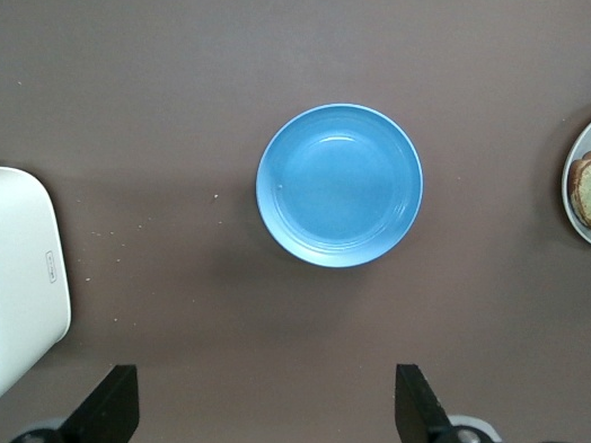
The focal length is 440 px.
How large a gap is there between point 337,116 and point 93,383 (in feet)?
1.58

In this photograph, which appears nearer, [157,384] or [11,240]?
[11,240]

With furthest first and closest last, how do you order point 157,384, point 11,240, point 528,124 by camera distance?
point 157,384 > point 528,124 > point 11,240

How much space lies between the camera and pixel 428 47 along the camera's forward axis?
504 millimetres

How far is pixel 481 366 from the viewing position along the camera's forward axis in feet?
2.02

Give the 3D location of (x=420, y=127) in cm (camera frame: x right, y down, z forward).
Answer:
(15.2, -11.4, 52.8)

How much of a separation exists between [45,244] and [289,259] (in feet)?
0.94

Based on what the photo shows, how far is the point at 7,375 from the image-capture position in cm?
43.1

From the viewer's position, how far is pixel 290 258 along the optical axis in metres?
0.56

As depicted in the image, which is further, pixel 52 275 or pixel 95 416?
pixel 52 275

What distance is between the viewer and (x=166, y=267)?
55.9 centimetres

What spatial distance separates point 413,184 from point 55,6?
0.46 m

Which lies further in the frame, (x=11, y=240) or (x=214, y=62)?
(x=214, y=62)

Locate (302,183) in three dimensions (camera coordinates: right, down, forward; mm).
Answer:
(9, -47, 532)

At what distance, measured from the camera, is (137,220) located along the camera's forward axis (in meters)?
0.54

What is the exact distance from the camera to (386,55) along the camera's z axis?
19.87 inches

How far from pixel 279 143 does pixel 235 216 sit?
0.357 feet

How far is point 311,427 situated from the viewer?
629mm

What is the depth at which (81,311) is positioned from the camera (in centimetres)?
56.9

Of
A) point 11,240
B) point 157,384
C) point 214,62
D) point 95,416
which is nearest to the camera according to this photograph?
point 95,416

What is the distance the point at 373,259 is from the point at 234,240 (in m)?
0.18

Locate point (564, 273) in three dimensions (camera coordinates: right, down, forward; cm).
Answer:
(36.1, 7.0, 58.4)
